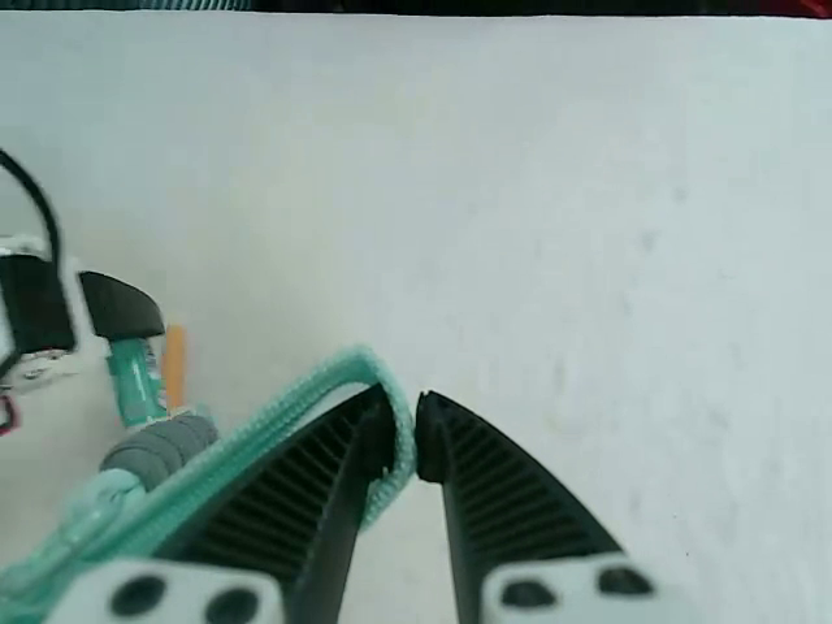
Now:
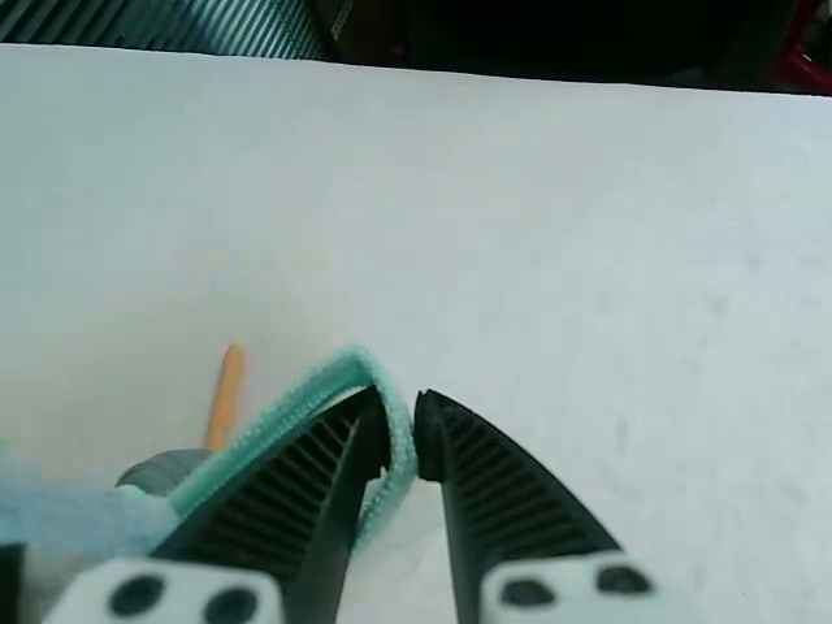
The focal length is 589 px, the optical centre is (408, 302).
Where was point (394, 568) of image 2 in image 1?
[371, 540]
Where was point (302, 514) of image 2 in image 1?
on the gripper
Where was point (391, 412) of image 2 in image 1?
moved
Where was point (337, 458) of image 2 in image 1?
on the gripper
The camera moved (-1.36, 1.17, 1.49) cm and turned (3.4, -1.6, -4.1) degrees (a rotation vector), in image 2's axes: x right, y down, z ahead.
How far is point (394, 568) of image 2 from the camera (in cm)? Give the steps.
Match in image 1: (371, 540)
Lens distortion: small
With the camera's turn undone = (371, 540) rotated by (-3.4, 1.6, 4.1) degrees = (368, 578)
Shift in x = 368 − 394 = -26 px
Pixels from centre = 368 − 408 = -40 px
Depth = (focal length × move right − pixels from centre × move ahead) ÷ shift = (589 × (-1.36) − (-40) × 1.49) ÷ (-26) = (-801.04 − (-59.6)) ÷ (-26) = -741.44 ÷ (-26) = 28.5 cm
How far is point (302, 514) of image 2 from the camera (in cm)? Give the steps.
Match in image 1: it moves with the camera, so can't triangulate
Estimated depth ≈ 9.4 cm
